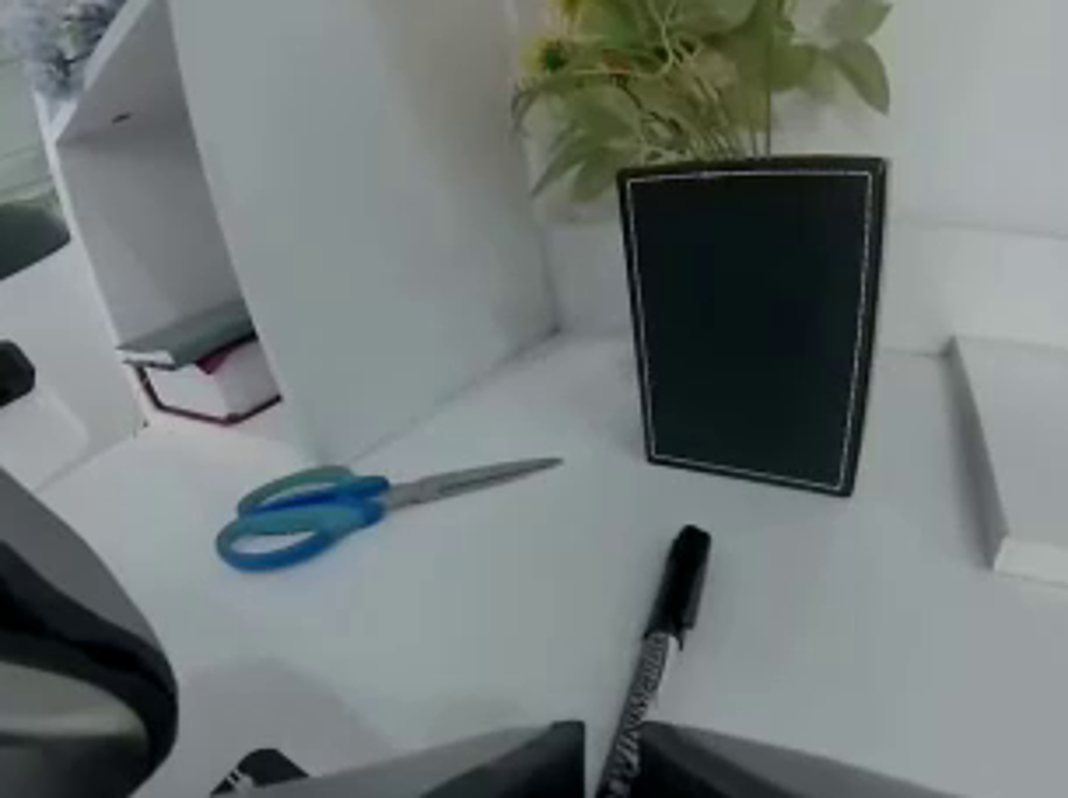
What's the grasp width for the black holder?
about 8.4cm
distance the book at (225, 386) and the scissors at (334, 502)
about 15.5cm
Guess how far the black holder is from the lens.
about 16.2cm
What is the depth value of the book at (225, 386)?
about 28.7cm
